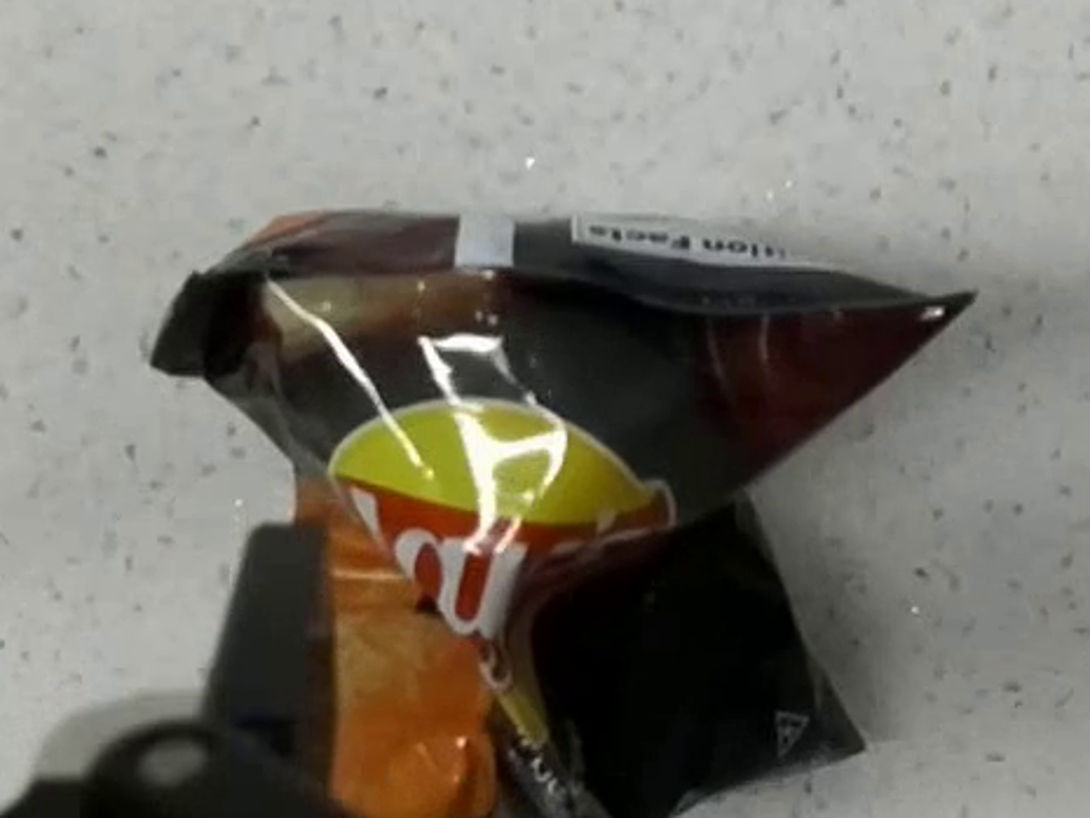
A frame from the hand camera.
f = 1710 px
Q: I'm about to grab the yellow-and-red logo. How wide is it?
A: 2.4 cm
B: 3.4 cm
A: B
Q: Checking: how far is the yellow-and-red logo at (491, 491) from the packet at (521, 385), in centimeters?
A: 1.6 cm.
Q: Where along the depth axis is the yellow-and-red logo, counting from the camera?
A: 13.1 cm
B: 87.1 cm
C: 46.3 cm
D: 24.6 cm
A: D
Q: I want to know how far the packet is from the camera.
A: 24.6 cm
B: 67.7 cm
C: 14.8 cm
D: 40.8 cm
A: A
